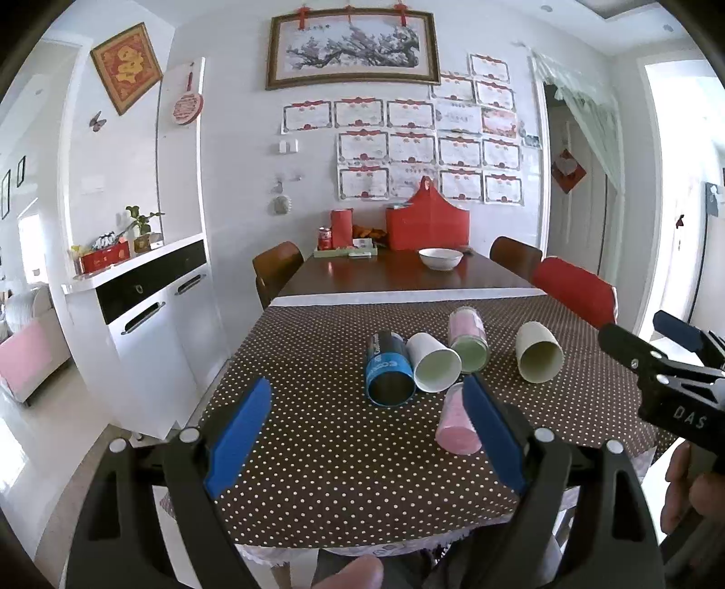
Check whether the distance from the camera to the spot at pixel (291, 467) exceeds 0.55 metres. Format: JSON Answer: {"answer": false}
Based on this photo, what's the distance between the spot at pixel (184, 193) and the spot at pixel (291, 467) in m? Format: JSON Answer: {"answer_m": 1.72}
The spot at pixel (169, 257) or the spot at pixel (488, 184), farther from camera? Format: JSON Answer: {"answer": "spot at pixel (488, 184)"}
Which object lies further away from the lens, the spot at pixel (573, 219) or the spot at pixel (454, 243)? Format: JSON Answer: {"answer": "spot at pixel (573, 219)"}
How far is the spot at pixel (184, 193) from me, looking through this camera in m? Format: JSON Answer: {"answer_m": 1.35}
